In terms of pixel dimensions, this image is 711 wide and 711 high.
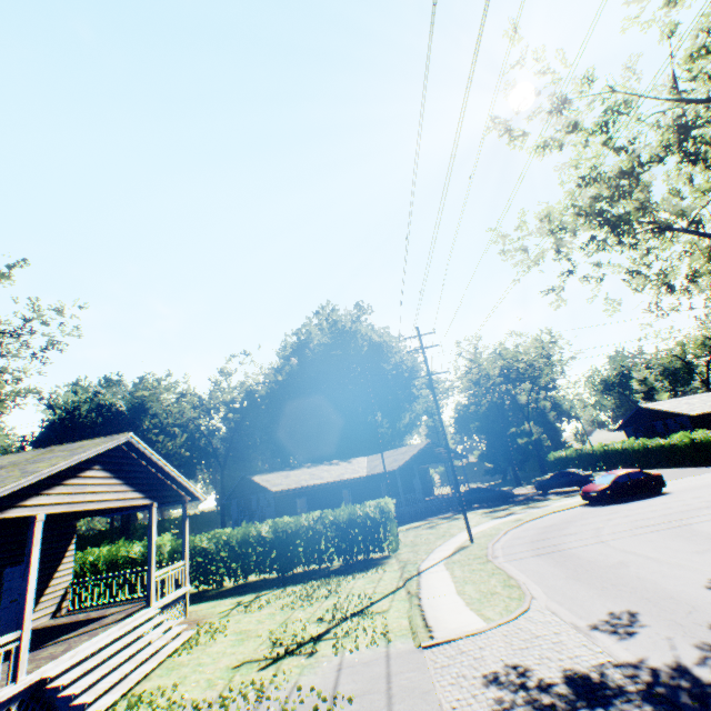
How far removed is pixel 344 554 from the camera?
715 inches

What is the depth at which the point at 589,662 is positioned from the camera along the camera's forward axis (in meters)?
6.52

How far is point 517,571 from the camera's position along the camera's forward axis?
40.9 feet

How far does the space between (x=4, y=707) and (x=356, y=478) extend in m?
29.8

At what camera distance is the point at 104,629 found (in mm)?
10992

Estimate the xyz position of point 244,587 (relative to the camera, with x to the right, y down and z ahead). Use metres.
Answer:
(-5.51, 11.56, 17.73)

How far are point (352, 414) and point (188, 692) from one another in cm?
4006

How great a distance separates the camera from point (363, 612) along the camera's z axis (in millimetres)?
11203

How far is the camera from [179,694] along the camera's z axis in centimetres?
823

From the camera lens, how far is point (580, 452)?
49.6 m

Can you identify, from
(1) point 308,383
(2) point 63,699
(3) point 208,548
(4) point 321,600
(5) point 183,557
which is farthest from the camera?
(1) point 308,383

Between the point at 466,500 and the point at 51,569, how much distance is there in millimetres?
28544

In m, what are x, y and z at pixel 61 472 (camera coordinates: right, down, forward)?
(-8.04, 3.21, 9.73)

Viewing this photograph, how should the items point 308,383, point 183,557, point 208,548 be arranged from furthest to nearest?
point 308,383 > point 208,548 > point 183,557

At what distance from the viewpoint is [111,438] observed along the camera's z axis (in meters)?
11.5

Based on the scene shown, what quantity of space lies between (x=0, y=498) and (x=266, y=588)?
40.1 feet

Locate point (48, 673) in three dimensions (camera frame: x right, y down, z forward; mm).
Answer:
(-7095, 7351, 8211)

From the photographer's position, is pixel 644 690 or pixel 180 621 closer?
pixel 644 690

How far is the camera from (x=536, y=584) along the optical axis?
35.7ft

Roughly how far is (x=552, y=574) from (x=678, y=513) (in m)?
9.55

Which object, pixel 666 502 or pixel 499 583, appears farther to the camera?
pixel 666 502

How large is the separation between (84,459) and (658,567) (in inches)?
681

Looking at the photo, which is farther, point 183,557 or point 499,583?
point 183,557
